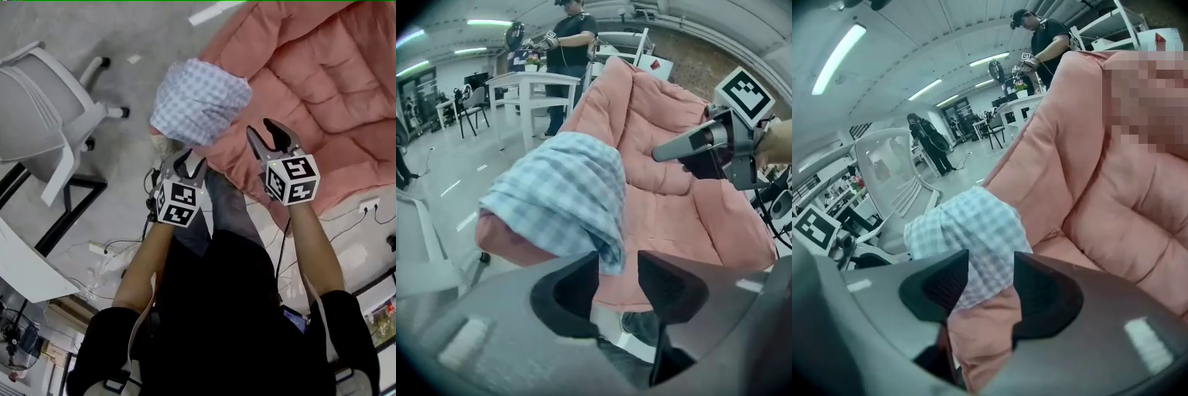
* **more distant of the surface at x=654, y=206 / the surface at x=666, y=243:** surface at x=654, y=206
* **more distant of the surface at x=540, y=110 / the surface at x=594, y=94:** surface at x=540, y=110
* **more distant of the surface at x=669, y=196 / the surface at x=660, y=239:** surface at x=669, y=196
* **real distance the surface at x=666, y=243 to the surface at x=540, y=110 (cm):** 293.5
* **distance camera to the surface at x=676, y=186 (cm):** 40.5
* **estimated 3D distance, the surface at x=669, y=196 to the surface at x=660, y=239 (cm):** 21.9
